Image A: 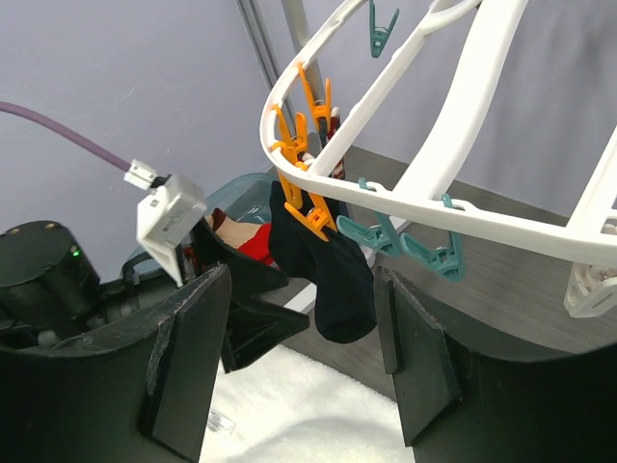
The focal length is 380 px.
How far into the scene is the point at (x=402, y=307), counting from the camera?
117 mm
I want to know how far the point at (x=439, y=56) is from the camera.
576 mm
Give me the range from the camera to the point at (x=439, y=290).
604 mm
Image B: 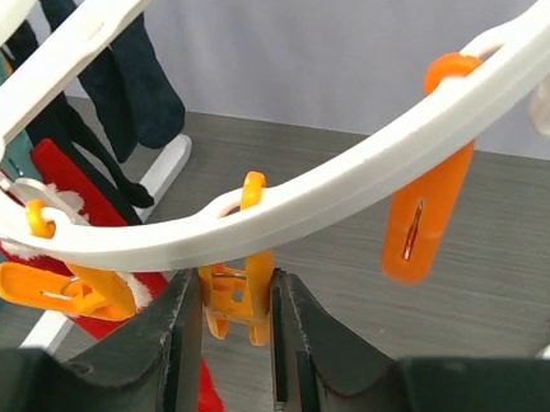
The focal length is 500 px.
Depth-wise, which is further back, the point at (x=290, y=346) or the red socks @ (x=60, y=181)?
the red socks @ (x=60, y=181)
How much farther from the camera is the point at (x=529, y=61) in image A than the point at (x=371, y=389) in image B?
453 mm
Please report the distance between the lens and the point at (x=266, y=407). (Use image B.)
486 mm
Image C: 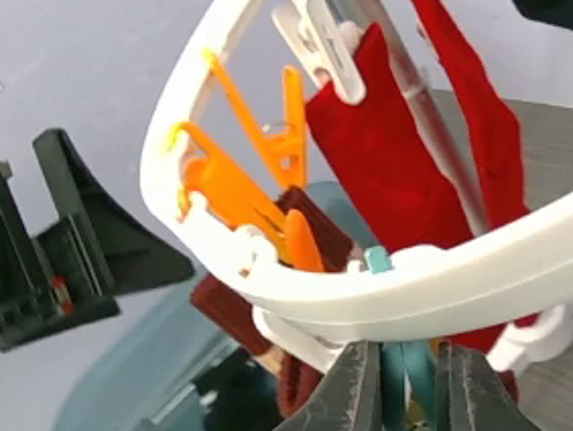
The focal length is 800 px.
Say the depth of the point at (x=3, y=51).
770 mm
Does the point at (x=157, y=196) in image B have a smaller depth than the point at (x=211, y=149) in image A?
yes
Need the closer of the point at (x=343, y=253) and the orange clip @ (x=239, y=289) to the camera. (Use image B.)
the orange clip @ (x=239, y=289)
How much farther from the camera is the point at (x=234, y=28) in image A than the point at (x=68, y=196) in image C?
293 mm
